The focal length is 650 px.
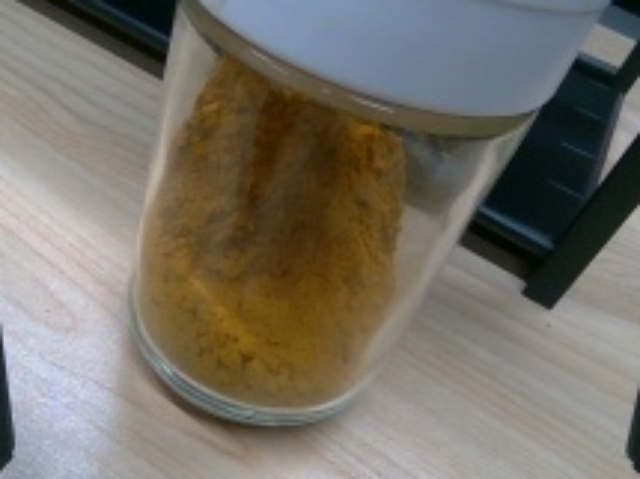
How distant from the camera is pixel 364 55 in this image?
97 mm

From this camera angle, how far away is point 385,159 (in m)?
0.11

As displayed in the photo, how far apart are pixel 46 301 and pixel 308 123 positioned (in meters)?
0.10

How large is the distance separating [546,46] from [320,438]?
101 mm

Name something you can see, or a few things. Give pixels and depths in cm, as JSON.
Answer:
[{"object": "yellow spice jar", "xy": [302, 239], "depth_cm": 12.0}]

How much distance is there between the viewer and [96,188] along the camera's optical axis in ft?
0.68

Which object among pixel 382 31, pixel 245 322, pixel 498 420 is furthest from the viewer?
pixel 498 420

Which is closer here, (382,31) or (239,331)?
(382,31)

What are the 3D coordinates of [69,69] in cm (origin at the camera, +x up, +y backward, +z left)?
(6.8, -25.6, 10.0)

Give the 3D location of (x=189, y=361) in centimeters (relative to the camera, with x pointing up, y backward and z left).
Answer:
(-2.7, -14.1, 2.9)

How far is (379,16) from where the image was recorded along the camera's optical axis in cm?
9.3

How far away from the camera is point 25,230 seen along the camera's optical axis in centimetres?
18.0

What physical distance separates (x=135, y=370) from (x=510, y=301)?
12.7 centimetres

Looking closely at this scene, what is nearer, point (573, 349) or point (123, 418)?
point (123, 418)

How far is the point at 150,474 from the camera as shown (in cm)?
13.7

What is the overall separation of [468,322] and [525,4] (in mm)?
129

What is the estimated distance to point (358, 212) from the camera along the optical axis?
11.6 cm

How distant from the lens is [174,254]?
0.434 ft
